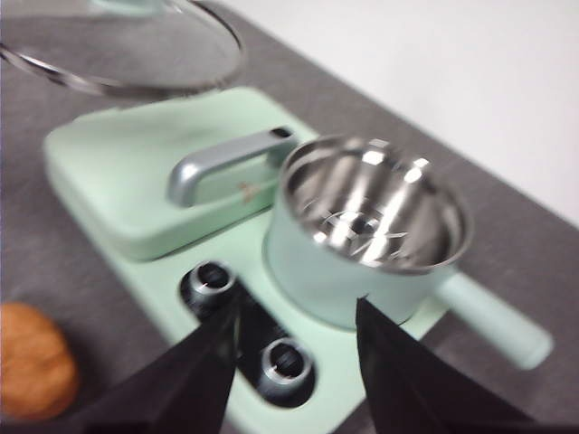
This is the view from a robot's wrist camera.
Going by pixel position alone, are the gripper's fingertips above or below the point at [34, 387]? above
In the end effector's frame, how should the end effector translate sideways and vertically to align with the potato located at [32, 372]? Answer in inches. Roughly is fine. left by 7 / down by 5
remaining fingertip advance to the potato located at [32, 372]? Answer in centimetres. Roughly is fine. 11
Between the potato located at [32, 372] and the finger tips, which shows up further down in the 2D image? the potato located at [32, 372]
